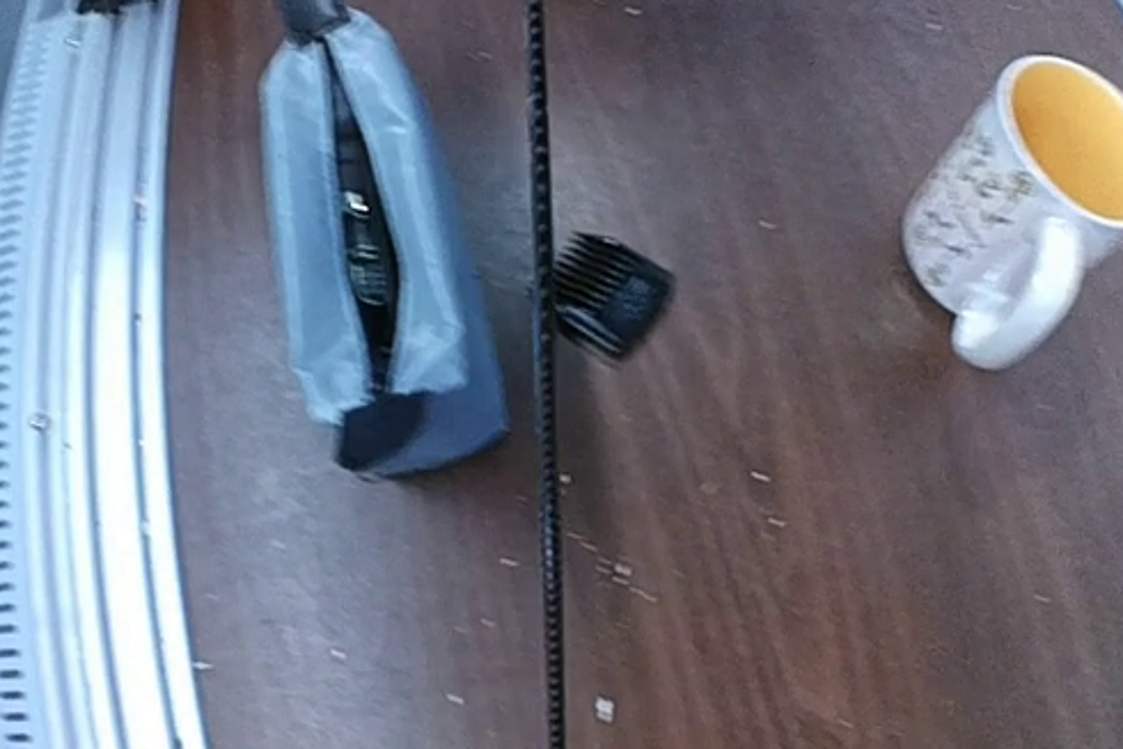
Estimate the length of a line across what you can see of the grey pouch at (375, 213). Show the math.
Actual size: about 7.2 cm
Edge pixels: (276, 237), (455, 195)
Apparent size = sqrt((455 - 276)^2 + (237 - 195)^2) = 184 px
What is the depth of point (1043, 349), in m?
0.36
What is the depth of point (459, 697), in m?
0.32
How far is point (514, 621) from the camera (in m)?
0.33
